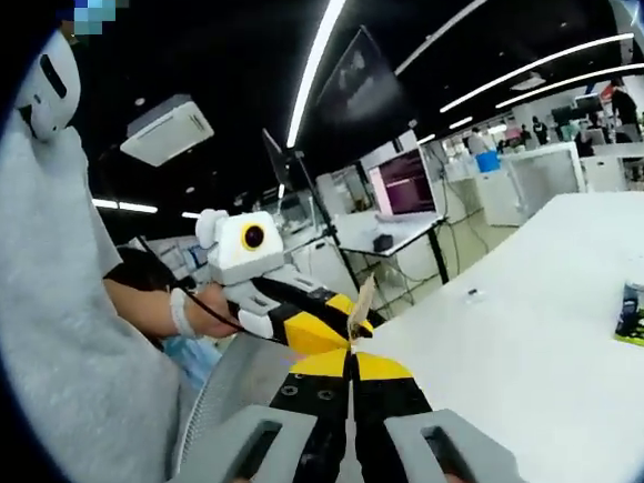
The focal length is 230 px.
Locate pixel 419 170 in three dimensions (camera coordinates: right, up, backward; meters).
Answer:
(0.305, 0.229, -0.679)

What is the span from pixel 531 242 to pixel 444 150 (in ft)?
18.063

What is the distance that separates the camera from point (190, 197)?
426.0 centimetres

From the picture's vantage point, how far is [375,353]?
0.416m

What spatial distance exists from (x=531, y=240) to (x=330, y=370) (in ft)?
2.408

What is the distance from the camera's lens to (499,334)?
28.7 centimetres

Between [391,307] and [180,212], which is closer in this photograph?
[391,307]

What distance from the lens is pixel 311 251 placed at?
1.804 m

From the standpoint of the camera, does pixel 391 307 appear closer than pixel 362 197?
Yes

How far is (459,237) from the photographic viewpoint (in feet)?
9.106

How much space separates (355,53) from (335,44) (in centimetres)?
214.8

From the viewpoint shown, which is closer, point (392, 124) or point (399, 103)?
point (399, 103)

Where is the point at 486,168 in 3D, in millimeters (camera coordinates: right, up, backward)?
(2006, 926, -2281)

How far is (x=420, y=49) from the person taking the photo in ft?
7.051

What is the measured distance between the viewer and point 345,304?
187mm

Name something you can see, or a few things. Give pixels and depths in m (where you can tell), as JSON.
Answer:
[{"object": "foil sachet", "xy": [361, 300]}, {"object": "table", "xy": [533, 354], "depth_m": 0.204}]

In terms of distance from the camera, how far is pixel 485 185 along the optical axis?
2317 mm

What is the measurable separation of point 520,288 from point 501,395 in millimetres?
274
